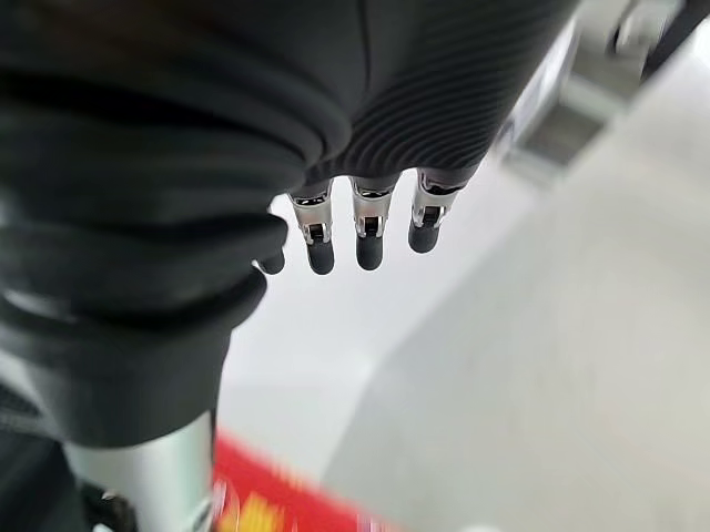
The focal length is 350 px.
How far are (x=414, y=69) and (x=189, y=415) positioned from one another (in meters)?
0.076

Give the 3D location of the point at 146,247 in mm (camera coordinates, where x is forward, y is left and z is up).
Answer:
(49, 26, 5)

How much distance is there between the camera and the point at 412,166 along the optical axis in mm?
99

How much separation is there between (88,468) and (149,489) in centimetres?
1.2

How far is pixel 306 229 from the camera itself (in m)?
0.162

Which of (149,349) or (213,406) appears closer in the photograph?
(149,349)

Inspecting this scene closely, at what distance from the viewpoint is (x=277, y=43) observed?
1.76 inches

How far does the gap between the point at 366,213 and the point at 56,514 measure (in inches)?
6.88

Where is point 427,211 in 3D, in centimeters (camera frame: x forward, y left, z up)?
(15.1, -3.9, 3.1)

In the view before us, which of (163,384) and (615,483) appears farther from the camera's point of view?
(615,483)

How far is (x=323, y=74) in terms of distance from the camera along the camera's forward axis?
0.171 ft

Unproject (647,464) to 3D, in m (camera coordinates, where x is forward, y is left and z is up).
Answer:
(0.179, -0.160, -0.095)

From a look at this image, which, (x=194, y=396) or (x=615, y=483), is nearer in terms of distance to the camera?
(x=194, y=396)

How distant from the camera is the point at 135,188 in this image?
0.046 m

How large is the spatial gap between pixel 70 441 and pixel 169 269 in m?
0.037

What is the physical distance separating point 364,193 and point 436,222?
0.038 meters

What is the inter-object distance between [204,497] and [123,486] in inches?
0.87

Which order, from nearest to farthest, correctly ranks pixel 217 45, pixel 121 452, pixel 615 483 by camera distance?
pixel 217 45
pixel 121 452
pixel 615 483

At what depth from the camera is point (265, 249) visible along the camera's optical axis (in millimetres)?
68

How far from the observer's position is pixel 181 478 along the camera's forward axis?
73 mm

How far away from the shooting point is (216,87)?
4.5 cm

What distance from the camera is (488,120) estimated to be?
0.077 meters

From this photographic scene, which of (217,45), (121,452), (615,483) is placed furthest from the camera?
(615,483)
